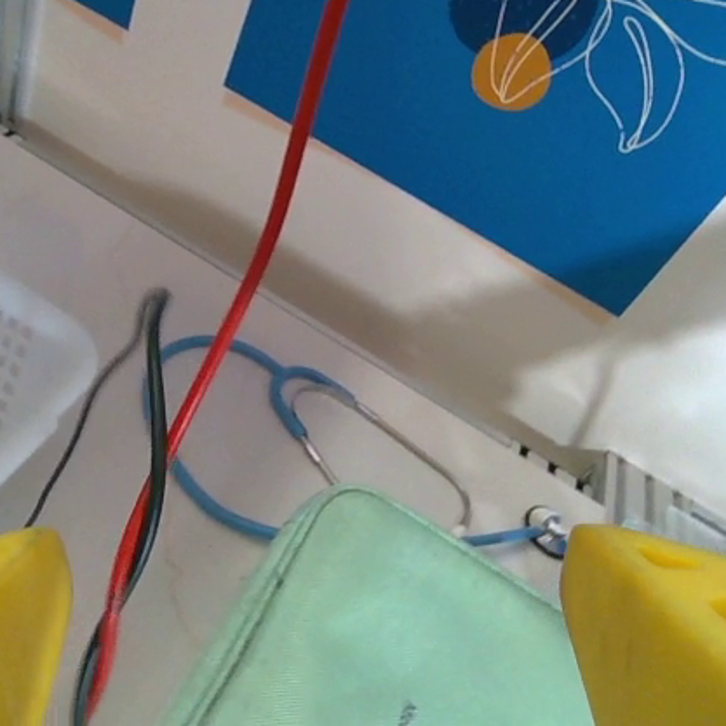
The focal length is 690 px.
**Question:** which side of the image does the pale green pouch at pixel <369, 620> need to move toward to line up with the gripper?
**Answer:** left

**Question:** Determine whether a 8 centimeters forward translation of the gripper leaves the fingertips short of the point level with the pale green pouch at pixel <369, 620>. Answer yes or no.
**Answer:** yes

